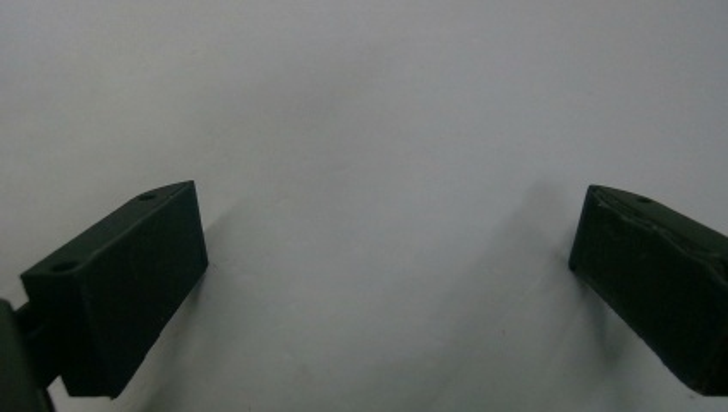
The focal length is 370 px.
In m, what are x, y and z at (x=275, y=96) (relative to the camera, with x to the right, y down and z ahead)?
(-0.028, -0.035, 0.119)

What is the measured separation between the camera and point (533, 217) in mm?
106

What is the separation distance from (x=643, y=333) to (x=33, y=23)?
0.645ft

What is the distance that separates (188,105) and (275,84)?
1.10 inches

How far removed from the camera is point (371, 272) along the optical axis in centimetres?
9.7

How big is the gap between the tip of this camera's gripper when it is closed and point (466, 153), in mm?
28

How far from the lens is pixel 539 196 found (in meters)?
0.108

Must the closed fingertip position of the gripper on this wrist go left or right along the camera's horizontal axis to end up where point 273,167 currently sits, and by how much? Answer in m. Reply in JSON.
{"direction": "left", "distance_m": 0.036}

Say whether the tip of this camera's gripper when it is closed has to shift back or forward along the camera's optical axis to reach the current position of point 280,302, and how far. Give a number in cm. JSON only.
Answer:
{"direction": "back", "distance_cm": 1.8}

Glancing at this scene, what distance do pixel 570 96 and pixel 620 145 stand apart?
22mm

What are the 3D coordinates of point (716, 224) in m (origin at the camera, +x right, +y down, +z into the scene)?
(0.101, 0.005, 0.106)

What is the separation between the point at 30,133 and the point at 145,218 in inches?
3.11

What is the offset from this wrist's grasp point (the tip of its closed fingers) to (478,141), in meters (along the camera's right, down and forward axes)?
(0.025, -0.022, 0.004)

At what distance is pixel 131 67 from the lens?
0.122 meters

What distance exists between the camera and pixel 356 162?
11.1 centimetres

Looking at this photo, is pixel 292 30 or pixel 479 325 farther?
pixel 292 30

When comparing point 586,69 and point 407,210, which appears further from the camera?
point 586,69

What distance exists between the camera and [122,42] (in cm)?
12.6

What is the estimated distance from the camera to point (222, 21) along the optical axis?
131mm

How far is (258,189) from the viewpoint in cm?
10.6

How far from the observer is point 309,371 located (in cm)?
8.7

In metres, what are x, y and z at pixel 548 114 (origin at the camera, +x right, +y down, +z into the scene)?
(0.060, -0.030, 0.121)

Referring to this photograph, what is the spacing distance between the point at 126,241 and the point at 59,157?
71mm

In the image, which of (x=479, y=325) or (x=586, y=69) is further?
(x=586, y=69)

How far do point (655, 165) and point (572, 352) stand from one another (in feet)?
0.217
